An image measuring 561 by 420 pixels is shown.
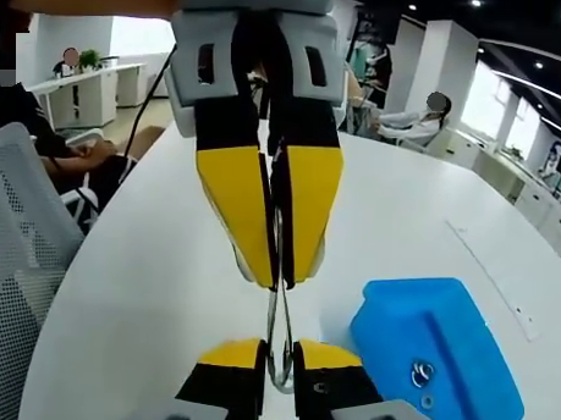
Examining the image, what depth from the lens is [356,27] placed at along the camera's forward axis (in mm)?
1569

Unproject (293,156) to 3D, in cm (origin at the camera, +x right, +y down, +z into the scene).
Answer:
(0.4, -1.8, 8.6)

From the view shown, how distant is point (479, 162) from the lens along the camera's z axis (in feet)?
7.536

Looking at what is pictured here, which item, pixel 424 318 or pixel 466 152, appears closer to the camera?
pixel 424 318

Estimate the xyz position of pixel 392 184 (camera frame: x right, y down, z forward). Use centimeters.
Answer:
(24.0, -5.6, 51.4)

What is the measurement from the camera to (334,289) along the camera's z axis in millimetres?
248

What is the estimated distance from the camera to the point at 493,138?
376.9cm

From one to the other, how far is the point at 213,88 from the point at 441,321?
0.284 metres

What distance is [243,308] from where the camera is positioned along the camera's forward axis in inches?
8.32

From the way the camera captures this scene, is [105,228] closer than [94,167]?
Yes

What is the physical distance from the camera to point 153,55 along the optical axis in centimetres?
345.2

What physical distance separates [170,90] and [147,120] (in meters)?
3.489

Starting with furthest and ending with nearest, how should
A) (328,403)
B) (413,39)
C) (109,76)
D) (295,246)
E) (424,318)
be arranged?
(413,39) → (109,76) → (424,318) → (295,246) → (328,403)

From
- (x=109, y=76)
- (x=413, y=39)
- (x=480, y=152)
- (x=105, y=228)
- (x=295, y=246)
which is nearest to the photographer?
(x=295, y=246)

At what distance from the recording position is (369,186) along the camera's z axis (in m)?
0.480

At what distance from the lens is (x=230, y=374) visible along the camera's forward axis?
7.2 cm

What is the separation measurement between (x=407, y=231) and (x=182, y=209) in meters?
0.330

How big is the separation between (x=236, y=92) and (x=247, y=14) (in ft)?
0.178

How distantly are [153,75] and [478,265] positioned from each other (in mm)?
4817

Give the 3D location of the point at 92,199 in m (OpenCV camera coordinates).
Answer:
(-0.472, -0.033, 0.524)

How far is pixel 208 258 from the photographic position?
0.828 feet

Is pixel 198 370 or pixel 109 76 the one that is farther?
pixel 109 76

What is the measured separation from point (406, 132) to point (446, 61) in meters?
2.522
